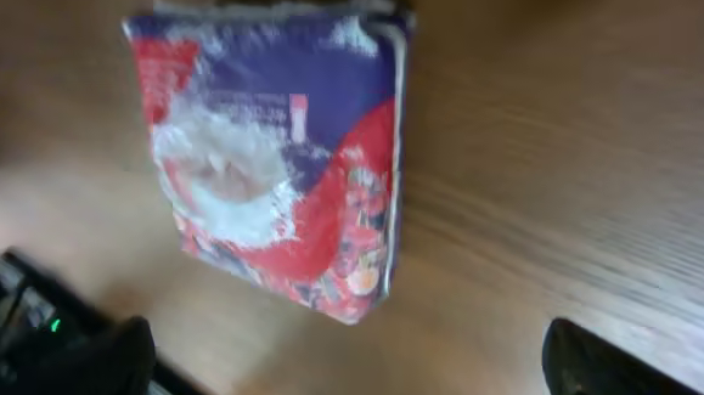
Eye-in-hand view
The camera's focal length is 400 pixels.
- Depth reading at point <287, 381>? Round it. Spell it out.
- thirteen inches
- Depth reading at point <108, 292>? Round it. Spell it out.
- eighteen inches
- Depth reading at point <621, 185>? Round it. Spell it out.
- six inches
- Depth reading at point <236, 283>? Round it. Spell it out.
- twelve inches
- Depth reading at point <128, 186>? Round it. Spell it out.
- thirteen inches
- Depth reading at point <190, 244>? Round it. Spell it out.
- eight inches
